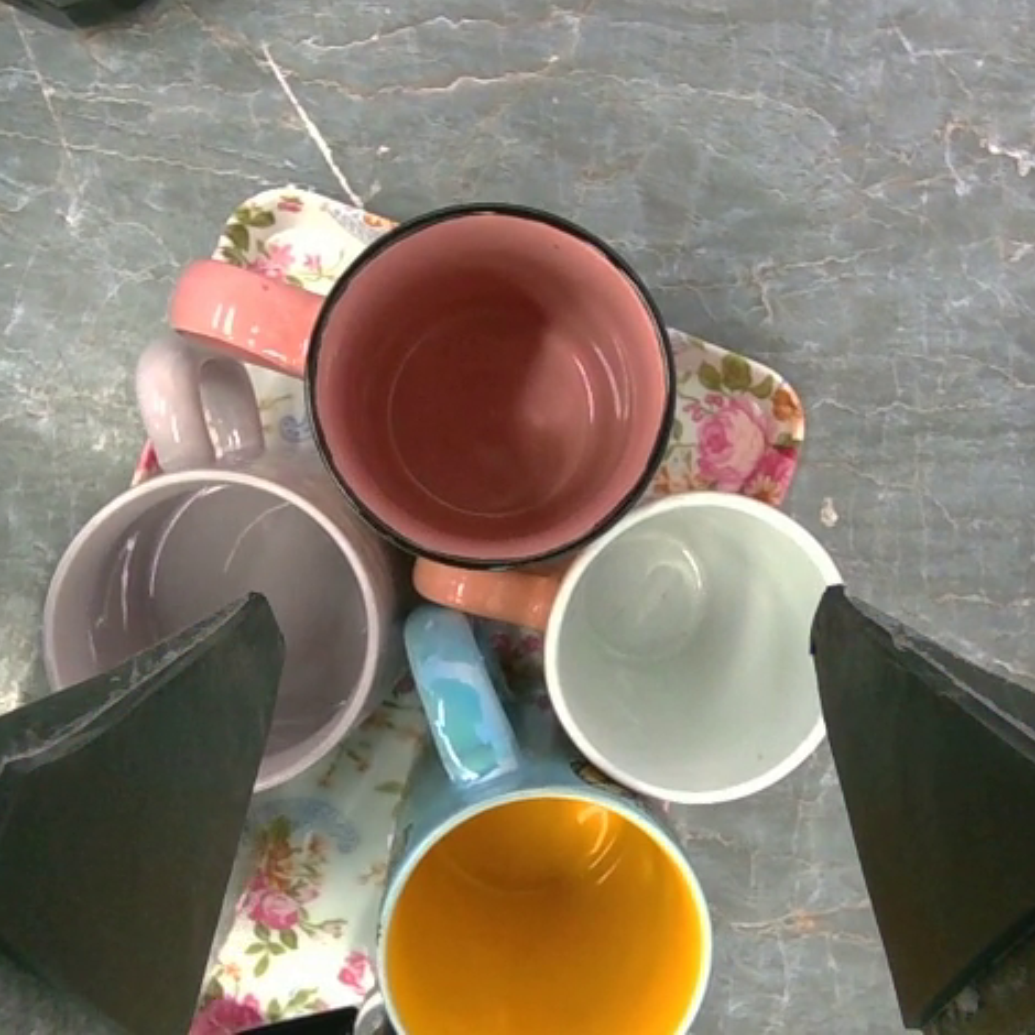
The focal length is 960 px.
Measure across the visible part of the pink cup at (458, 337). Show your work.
True span ≈ 8.1 cm
Edges: (328, 468), (571, 225)
Span in pixels = √((571 − 328)² + (468 − 225)²) = 344 px
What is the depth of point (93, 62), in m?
0.331
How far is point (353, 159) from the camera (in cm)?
33.8
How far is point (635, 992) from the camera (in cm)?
26.4
